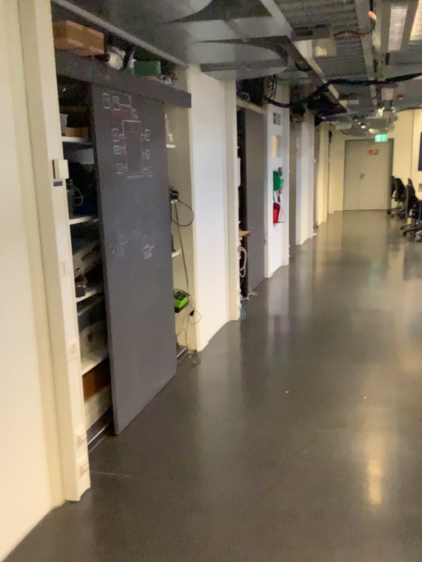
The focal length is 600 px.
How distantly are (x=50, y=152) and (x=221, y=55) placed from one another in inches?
72.1

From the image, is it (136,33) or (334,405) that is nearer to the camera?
(136,33)

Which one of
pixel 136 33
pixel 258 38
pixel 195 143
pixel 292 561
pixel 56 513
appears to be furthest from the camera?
pixel 195 143

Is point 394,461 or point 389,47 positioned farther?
point 389,47

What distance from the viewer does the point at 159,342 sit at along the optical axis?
403cm

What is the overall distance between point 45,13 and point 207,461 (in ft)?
7.14

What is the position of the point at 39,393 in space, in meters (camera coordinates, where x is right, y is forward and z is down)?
(-0.74, 2.58, 0.48)

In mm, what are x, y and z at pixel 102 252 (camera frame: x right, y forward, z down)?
(-585, 3249, -156)

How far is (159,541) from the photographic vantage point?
2.41 meters

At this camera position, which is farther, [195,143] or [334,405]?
[195,143]

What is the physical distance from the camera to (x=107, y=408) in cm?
353

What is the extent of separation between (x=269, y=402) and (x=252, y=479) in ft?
3.14

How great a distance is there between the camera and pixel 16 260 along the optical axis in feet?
7.89

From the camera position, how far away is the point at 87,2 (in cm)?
261

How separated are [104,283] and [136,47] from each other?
1.37 meters

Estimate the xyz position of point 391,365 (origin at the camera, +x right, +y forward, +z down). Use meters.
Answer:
(1.32, 4.38, 0.62)

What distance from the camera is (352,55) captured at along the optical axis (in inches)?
143

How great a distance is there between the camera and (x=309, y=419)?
139 inches

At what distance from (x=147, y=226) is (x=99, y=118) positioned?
890mm

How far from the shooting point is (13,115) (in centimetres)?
237

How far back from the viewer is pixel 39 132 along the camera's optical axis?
2454 mm

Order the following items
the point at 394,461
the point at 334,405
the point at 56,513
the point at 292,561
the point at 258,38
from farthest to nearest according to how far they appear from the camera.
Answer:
the point at 334,405
the point at 258,38
the point at 394,461
the point at 56,513
the point at 292,561

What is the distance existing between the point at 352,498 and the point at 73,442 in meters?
1.29
